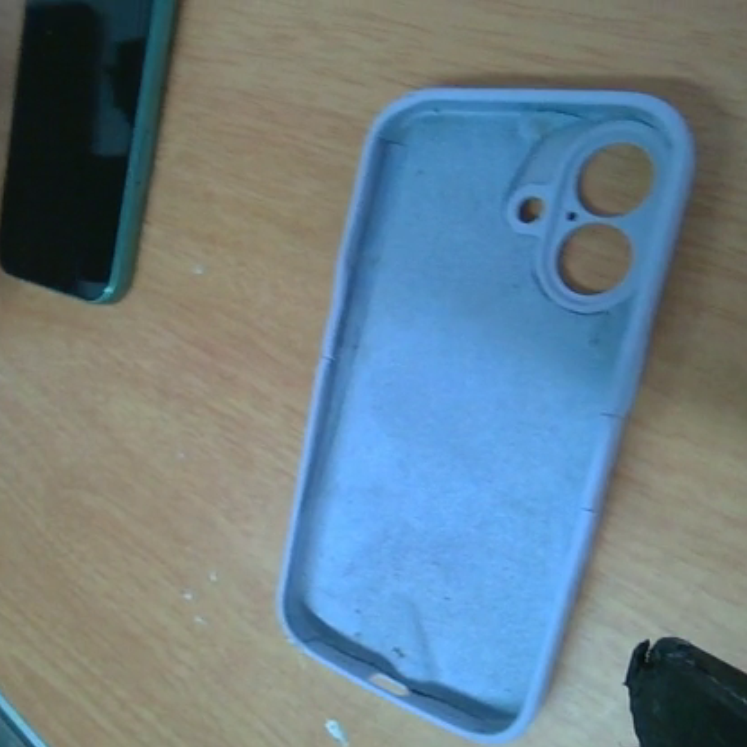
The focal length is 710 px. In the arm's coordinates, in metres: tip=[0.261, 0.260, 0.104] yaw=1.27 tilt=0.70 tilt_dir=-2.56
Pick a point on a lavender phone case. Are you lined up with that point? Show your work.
Lavender phone case: at (477, 380)
Going straight down, the gripper lands at: (511, 556)
Offset right in the image ~ -0.008 m
Offset up in the image ~ 0.044 m
Image right, in the arm's axes = (cos(yaw), sin(yaw)) = (cos(1.27), sin(1.27)) = (0.296, 0.955)
Image up, in the arm's axes = (-sin(yaw), cos(yaw)) = (-0.955, 0.296)
Move = offset right * image right + offset up * image up = -0.008 * (0.296, 0.955) + 0.044 * (-0.955, 0.296) = (-0.044, 0.005) m
Goal = tip + move = (0.261, 0.260) + (-0.044, 0.005) = (0.217, 0.265) m
Distance to move = sqrt((-0.044)**2 + 0.005**2) = 0.044 m
Lined up (within 0.02 m)? 0.044 >= 0.02, so no
